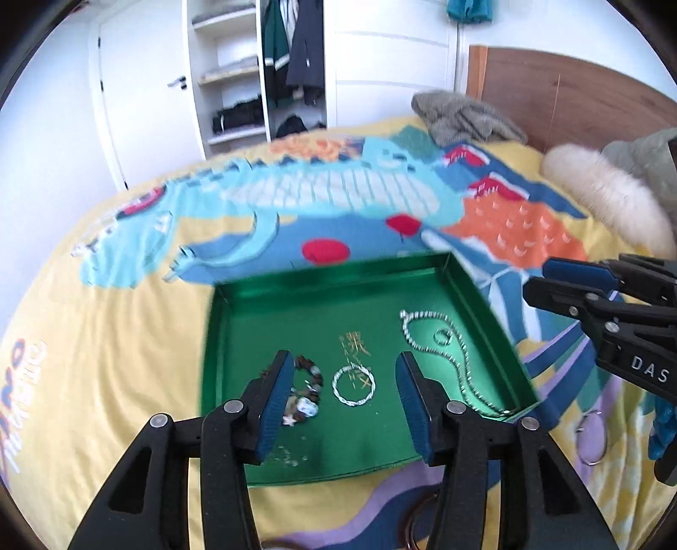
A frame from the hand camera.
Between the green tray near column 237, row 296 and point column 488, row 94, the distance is 130.2 centimeters.
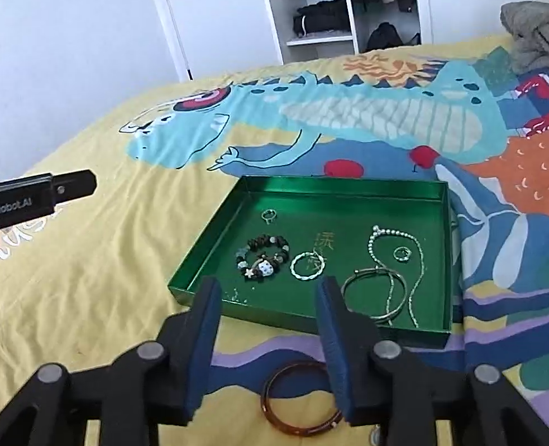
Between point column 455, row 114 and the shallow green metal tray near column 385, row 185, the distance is 29.9 centimeters.
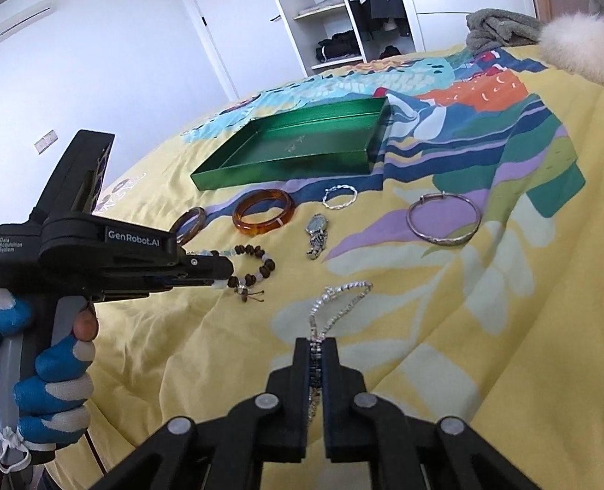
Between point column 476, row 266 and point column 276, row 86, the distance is 127.9 centimeters.
